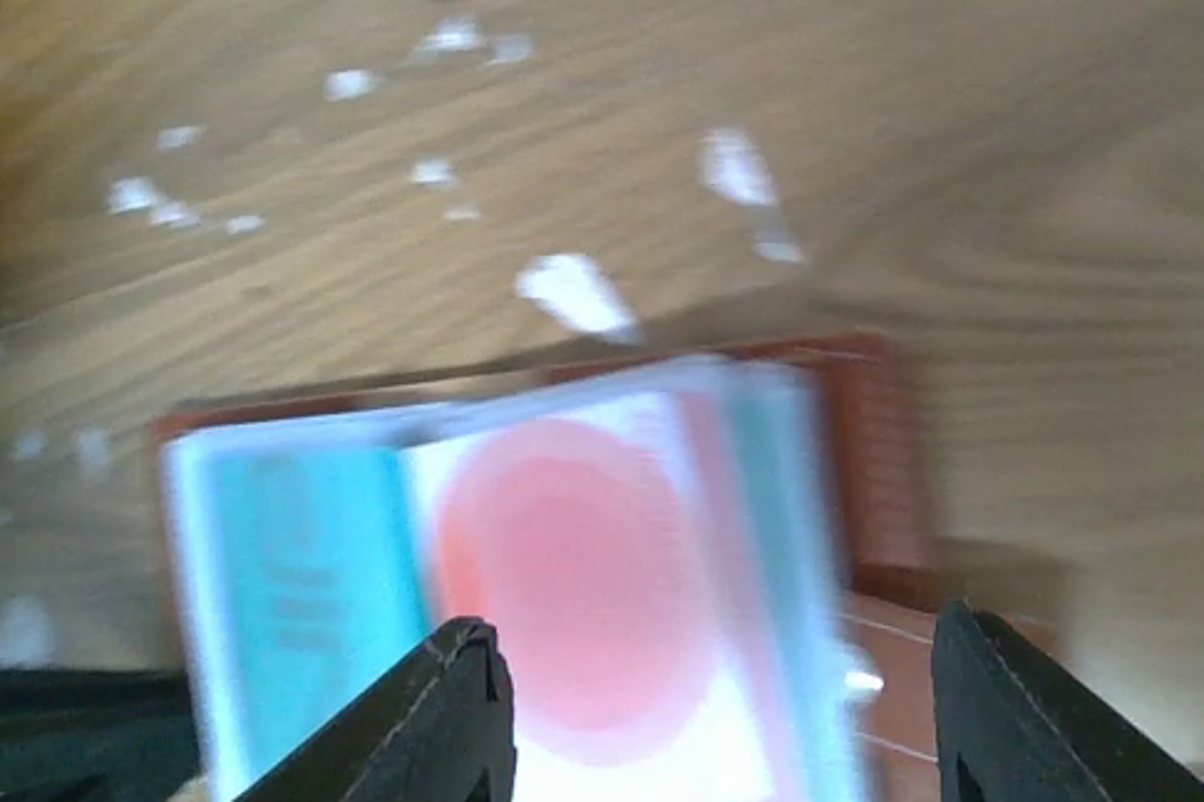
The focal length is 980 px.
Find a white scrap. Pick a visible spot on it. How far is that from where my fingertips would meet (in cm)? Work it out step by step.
Where the fingertips would meet: at (723, 673), depth ≈ 9.6 cm
White scrap: at (569, 286), depth ≈ 16.0 cm
Forward = object depth − fingertip depth = 16.0 − 9.6 = 6.4 cm
Right of the fingertips ≈ -2.5 cm
Down from the fingertips ≈ -4.1 cm
Total distance = √(forward² + right² + down²) = √(6.4² + (-2.5)² + (-4.1)²) = 8.0 cm
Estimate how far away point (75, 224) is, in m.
0.216
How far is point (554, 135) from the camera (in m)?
0.159
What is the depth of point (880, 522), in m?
0.139
